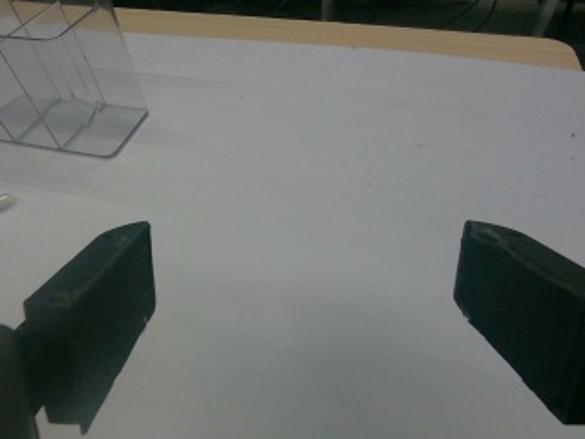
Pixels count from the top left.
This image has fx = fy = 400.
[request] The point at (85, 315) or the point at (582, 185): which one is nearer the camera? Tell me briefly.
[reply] The point at (85, 315) is nearer.
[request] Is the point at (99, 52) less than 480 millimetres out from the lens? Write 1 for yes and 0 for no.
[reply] 1
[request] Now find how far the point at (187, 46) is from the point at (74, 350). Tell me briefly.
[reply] The distance is about 363 millimetres.
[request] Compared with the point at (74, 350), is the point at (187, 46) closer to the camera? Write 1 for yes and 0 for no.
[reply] 0
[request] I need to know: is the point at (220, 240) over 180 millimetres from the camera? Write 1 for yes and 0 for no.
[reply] 1
